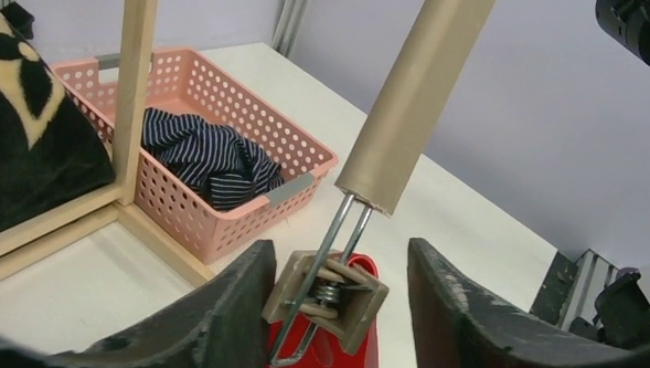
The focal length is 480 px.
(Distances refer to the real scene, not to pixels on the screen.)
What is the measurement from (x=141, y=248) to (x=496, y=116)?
624 mm

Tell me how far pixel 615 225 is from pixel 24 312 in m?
0.828

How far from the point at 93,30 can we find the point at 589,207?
841 mm

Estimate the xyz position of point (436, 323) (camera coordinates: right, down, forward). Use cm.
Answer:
(2.3, 2.8, 9.6)

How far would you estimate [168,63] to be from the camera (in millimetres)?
674

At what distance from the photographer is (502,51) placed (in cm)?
79.2

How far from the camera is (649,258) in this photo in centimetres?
76.0

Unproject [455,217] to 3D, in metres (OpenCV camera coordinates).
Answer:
(0.208, 0.053, 0.753)

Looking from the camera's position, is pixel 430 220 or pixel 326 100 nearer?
pixel 430 220

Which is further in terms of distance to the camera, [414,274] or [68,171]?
[68,171]

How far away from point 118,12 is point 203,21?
0.163 metres

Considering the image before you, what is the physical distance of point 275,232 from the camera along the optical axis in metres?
0.584

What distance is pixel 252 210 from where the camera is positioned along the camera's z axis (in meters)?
0.478

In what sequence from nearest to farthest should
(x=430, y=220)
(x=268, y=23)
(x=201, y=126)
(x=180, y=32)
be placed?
1. (x=201, y=126)
2. (x=430, y=220)
3. (x=180, y=32)
4. (x=268, y=23)

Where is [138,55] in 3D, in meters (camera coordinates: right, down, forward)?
(-0.155, -0.106, 0.403)

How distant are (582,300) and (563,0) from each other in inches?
18.00

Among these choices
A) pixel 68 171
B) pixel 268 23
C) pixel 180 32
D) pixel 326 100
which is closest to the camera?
pixel 68 171

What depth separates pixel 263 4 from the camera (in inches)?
37.44

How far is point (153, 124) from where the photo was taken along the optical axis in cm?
59.0

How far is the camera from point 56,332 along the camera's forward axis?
1.329 feet

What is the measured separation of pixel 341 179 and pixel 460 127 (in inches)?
31.08

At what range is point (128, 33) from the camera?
39.8 cm

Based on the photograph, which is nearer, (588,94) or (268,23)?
(588,94)
